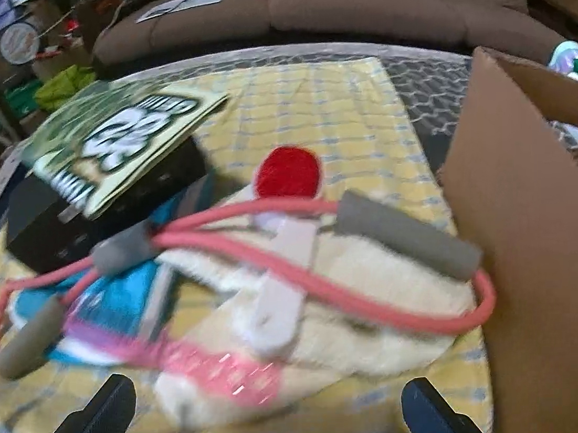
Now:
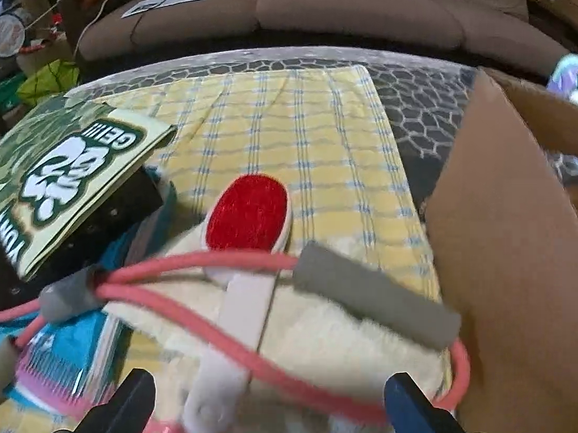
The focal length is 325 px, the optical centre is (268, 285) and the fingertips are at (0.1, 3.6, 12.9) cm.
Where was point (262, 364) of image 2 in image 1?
[318, 281]
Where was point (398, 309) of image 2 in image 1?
[428, 244]
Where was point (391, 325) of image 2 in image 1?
[423, 258]
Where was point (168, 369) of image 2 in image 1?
[219, 311]
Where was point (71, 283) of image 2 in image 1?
[127, 235]
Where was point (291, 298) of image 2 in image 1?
[334, 239]
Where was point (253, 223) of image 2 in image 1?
[294, 181]
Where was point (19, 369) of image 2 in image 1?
[66, 324]
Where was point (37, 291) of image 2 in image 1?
[86, 249]
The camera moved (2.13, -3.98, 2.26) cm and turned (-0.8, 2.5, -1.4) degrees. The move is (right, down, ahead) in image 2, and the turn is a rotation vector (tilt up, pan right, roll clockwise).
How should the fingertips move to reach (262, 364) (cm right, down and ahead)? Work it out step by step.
In image 1: (318, 281)
Lens distortion: small
With the camera's turn undone = (318, 281) rotated by (0.8, -2.5, 1.4) degrees = (304, 278)
Shift in y = 278 - 364 = -86 px
Pixels from centre = 278 - 285 = -7 px
Depth = (focal length · move down - pixels from centre · move ahead) / shift = (325 · (-3.98) - (-7) · 2.26) / (-86) = (-1293.5 - (-15.82)) / (-86) = -1277.68 / (-86) = 14.9 cm
Right of the camera = (x - centre x) · depth / focal length = (262 - 268) · 14.9 / 325 = -0.3 cm
Down from the camera = (y - centre y) · depth / focal length = (364 - 285) · 14.9 / 325 = 3.6 cm
Offset = (right, down, depth) - fingertips = (-0.3, 3.6, 14.9) - (0.1, 3.6, 12.9) = (-0.4, 0.0, 2.0) cm
Would closing now pinch that exact spot? no
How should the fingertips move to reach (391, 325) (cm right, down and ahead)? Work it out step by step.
In image 1: (423, 258)
Lens distortion: too large to triangulate
Depth by eye ≈ 16.4 cm
Right of the camera ≈ 6.6 cm
Down from the camera ≈ 2.2 cm
Offset = (right, down, depth) - fingertips = (6.6, 2.2, 16.4) - (0.1, 3.6, 12.9) = (6.5, -1.4, 3.5) cm
Would closing now pinch that exact spot? no
